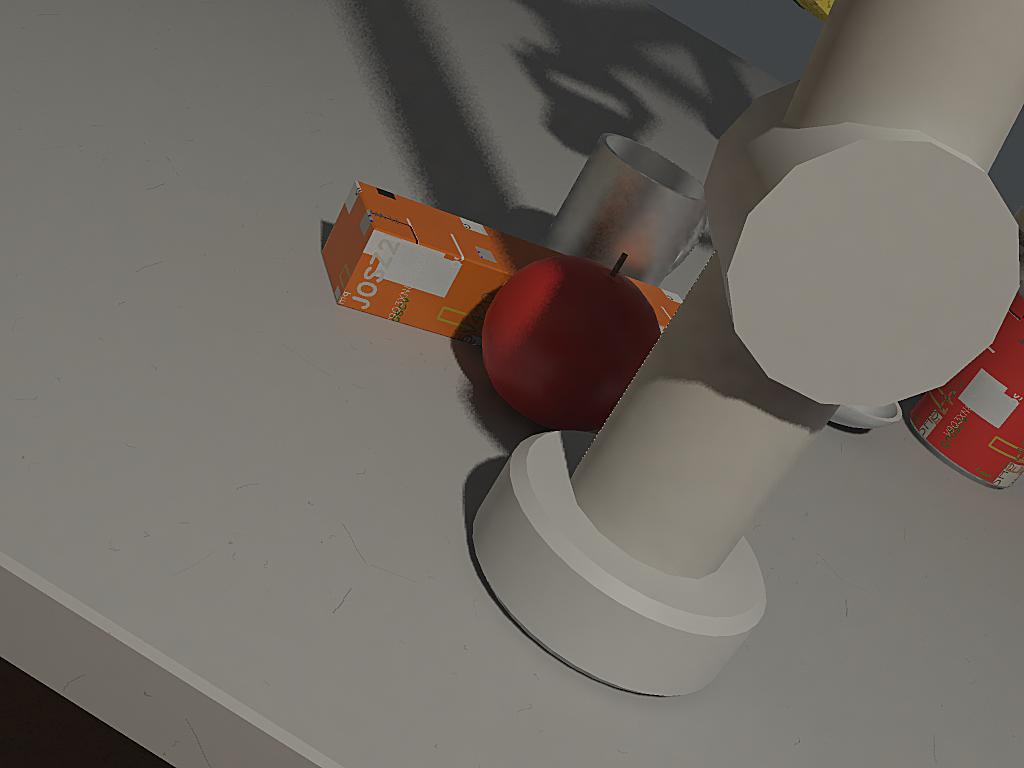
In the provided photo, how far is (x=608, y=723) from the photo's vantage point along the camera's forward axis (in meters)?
0.341

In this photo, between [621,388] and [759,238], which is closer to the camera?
[759,238]

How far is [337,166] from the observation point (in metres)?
0.615

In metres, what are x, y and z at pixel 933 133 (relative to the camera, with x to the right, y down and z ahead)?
(0.107, -0.064, 0.292)

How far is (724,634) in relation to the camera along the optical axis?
1.154 feet

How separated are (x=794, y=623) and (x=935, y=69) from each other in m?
0.234

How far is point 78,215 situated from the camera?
438 mm

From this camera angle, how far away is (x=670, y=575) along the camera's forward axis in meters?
0.358

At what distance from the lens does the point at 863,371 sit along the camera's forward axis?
309 millimetres

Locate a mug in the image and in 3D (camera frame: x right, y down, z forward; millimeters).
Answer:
(630, 211), at (58, -85, 566)

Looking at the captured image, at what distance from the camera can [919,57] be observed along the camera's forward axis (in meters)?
0.286

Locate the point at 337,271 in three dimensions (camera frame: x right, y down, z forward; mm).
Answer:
(-74, -48, 490)

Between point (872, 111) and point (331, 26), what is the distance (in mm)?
627

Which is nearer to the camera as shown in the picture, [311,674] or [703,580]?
[311,674]

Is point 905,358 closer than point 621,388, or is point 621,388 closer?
point 905,358

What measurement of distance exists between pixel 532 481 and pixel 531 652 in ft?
0.173

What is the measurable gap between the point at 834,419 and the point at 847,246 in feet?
1.194

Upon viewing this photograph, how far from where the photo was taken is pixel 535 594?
13.79 inches
